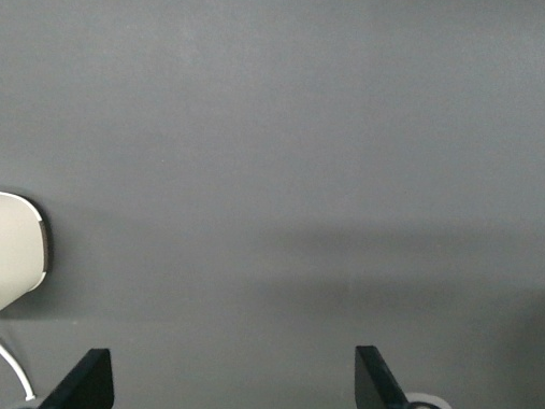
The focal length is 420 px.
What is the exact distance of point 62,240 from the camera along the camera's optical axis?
1.791 ft

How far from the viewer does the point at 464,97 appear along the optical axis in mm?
509

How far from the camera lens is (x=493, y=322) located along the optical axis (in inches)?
22.38

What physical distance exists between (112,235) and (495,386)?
0.573 m

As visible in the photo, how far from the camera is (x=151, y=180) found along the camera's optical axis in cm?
52.9

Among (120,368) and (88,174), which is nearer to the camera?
(88,174)

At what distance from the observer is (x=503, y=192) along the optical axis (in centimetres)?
53.2

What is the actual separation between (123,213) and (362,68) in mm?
351

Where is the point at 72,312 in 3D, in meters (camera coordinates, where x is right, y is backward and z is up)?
(-0.279, -0.567, -0.151)

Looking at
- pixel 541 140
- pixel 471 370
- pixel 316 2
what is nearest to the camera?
pixel 316 2

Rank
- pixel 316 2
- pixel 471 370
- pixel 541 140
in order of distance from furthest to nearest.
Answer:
pixel 471 370
pixel 541 140
pixel 316 2

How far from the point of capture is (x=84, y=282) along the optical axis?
1.830ft

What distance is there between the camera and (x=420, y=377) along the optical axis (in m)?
0.586

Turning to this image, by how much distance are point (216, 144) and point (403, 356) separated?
1.269 feet

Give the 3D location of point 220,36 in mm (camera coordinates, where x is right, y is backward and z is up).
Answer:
(-61, -495, 198)

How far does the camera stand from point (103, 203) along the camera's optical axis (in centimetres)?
53.6

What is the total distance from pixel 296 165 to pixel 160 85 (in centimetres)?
19.2

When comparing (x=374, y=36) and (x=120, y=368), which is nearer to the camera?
(x=374, y=36)

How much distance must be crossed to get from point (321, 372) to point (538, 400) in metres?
0.312

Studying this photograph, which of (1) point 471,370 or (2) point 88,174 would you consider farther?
(1) point 471,370

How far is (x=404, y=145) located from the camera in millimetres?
521

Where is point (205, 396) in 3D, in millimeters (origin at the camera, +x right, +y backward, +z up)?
(-97, -594, -279)

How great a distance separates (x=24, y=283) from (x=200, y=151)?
0.269 metres
